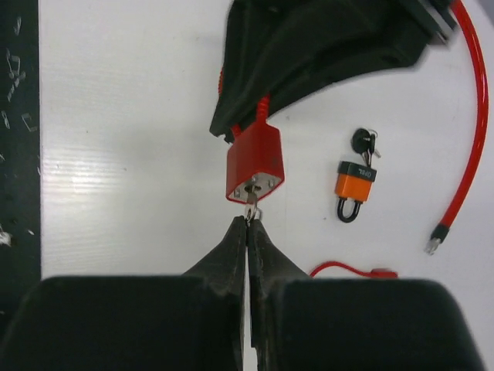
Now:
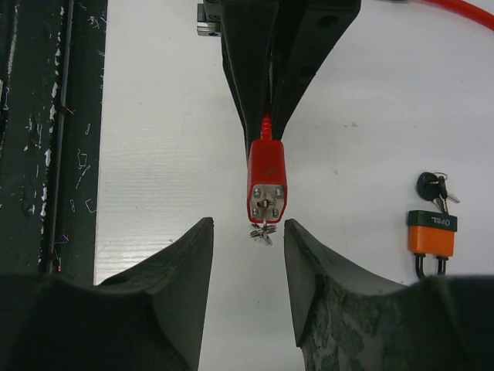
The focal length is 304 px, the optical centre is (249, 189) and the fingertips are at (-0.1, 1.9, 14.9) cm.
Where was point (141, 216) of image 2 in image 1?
[93, 141]
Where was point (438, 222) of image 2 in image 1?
[362, 174]
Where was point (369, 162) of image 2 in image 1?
[317, 112]
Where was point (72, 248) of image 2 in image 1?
[9, 167]
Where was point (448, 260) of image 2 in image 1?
[362, 203]
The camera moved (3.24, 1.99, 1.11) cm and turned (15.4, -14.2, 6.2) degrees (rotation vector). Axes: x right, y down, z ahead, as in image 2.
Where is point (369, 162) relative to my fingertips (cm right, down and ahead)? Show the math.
Match in image 1: (317, 112)
Lens distortion: small
Corrected for the turn = (317, 112) rotated by (-15.4, 14.2, -6.2) degrees = (394, 181)
Parallax in x = 394 - 369 = 25 px
Pixels from centre = 394 - 249 = 145 px
Depth = (focal length · move right - pixels from centre · move ahead) / parallax = (304 · 3.24 - 145 · 1.11) / 25 = (984.96 - 160.95) / 25 = 824.01 / 25 = 33.0 cm
Right of the camera = (x - centre x) · depth / focal length = (369 - 249) · 33.0 / 304 = 13.0 cm
Down from the camera = (y - centre y) · depth / focal length = (162 - 189) · 33.0 / 304 = -2.9 cm
Offset = (right, down, depth) - fingertips = (13.0, -2.9, 33.0) - (-0.1, 1.9, 14.9) = (13.1, -4.8, 18.1) cm
Between the fingers? no
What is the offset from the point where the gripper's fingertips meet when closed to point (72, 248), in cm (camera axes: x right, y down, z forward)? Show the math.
Match in image 1: (9, 167)
Lens distortion: small
Corrected for the turn = (9, 167) rotated by (-15.4, 14.2, -6.2) degrees = (112, 267)
Parallax in x = 112 - 72 = 40 px
Pixels from centre = 112 - 249 = -137 px
Depth = (focal length · move right - pixels from centre · move ahead) / parallax = (304 · 3.24 - (-137) · 1.11) / 40 = (984.96 - (-152.07)) / 40 = 1137.03 / 40 = 28.4 cm
Right of the camera ≈ -16.7 cm
Down from the camera ≈ 5.7 cm
Offset = (right, down, depth) - fingertips = (-16.7, 5.7, 28.4) - (-0.1, 1.9, 14.9) = (-16.6, 3.8, 13.5) cm
Between the fingers? no
